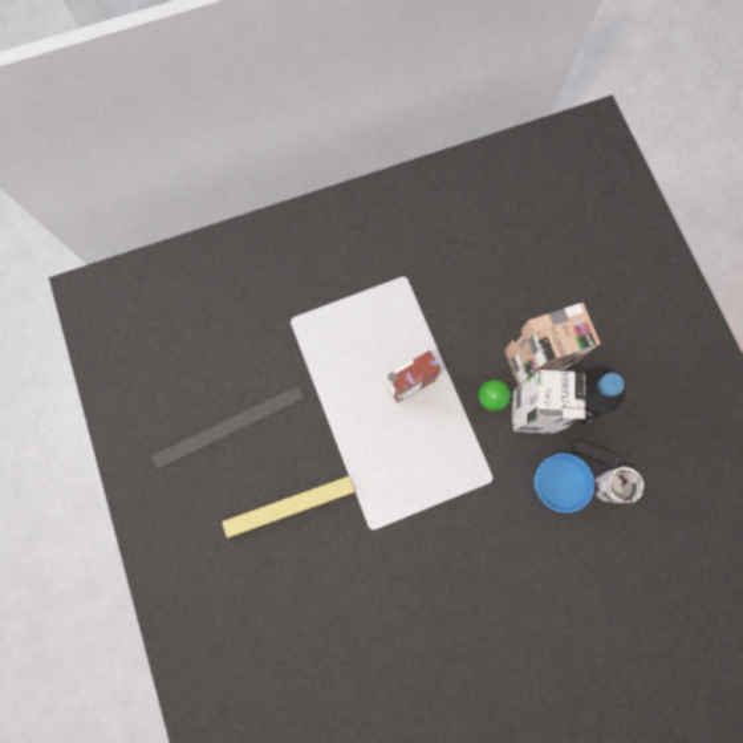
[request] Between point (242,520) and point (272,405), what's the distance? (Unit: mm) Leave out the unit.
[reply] 183
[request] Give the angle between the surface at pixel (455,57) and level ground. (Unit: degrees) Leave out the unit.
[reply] 90
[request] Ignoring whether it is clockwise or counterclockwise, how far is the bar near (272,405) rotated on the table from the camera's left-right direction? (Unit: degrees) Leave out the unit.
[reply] 27
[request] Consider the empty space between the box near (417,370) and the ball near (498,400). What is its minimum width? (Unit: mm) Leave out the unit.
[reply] 70
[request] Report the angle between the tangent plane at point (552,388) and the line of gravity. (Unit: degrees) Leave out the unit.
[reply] 90
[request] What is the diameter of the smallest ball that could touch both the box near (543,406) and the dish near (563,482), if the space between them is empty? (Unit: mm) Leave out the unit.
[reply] 35
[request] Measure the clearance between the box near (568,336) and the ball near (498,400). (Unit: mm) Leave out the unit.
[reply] 24
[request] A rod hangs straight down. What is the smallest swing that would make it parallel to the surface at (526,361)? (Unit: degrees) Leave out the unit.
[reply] 0
